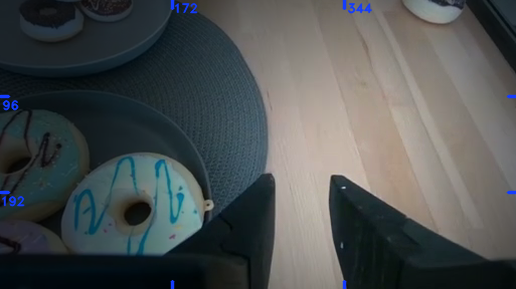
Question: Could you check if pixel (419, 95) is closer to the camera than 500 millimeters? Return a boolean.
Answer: True

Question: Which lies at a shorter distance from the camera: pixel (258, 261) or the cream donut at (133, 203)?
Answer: Pixel (258, 261).

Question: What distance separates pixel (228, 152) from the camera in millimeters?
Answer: Roughly 268 millimeters.

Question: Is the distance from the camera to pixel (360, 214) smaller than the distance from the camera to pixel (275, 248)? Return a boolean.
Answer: True

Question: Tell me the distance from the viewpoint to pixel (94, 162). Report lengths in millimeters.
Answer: Roughly 246 millimeters.

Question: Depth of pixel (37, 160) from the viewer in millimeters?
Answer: Roughly 208 millimeters.

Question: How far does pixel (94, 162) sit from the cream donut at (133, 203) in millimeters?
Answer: Roughly 56 millimeters.

